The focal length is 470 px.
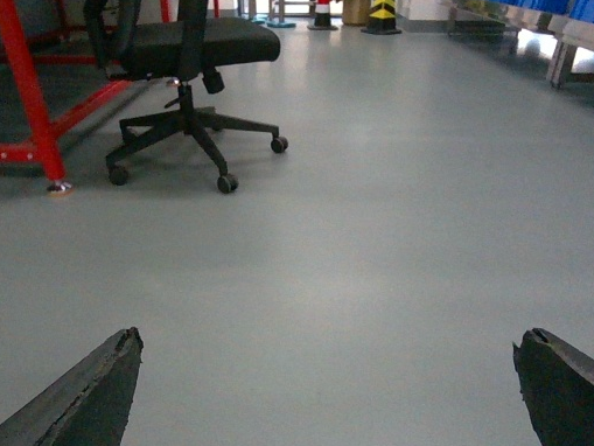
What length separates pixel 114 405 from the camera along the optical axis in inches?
3.45

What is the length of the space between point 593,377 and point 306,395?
0.770 meters

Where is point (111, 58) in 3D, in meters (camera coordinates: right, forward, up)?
(-0.575, 1.450, 0.509)

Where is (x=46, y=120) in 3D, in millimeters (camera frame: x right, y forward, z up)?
(-732, 1353, 298)

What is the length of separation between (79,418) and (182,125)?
5.305ft

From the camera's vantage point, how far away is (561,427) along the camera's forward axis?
0.085 metres

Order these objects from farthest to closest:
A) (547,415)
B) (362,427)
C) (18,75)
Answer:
(18,75)
(362,427)
(547,415)

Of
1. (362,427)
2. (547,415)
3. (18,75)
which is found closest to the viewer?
(547,415)

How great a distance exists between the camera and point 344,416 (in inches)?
30.15

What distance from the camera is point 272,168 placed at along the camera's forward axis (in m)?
1.629

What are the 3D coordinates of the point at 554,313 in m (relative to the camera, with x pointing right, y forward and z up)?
(0.539, 0.986, -0.190)

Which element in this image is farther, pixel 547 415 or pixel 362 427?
pixel 362 427

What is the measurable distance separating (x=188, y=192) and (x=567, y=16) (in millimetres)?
2021

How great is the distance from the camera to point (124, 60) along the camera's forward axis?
132.1 cm

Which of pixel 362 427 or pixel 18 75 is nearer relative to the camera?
pixel 362 427

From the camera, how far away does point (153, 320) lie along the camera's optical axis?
95.4 centimetres

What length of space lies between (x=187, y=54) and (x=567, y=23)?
1.914 metres

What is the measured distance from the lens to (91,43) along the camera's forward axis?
4.729ft

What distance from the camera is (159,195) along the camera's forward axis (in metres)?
1.441

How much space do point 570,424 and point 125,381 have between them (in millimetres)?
84

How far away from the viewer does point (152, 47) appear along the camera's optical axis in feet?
4.314

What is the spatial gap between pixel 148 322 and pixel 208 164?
82.0cm
